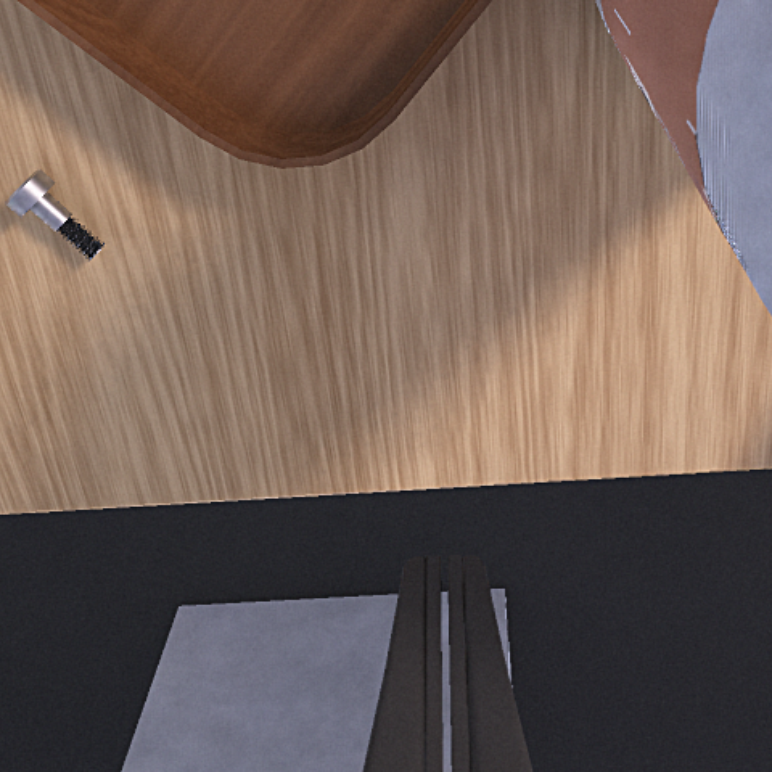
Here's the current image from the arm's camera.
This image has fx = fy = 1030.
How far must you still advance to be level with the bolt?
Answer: about 130 millimetres
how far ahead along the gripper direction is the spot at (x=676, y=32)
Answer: about 32 millimetres
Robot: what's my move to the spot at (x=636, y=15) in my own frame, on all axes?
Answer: 30 millimetres to the right, then 53 millimetres up, then 64 millimetres forward
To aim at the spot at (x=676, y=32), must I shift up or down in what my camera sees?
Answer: up
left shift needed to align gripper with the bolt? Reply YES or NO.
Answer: YES
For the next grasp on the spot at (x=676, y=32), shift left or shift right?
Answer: right
